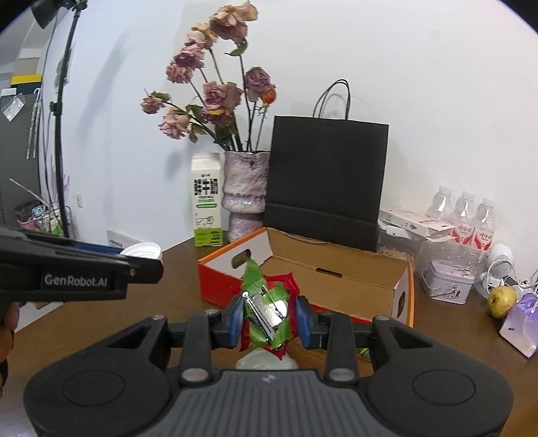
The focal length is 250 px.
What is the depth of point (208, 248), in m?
0.620
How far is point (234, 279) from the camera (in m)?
0.356
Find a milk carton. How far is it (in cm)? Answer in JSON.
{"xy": [204, 169], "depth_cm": 56.3}
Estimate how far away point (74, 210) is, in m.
1.299
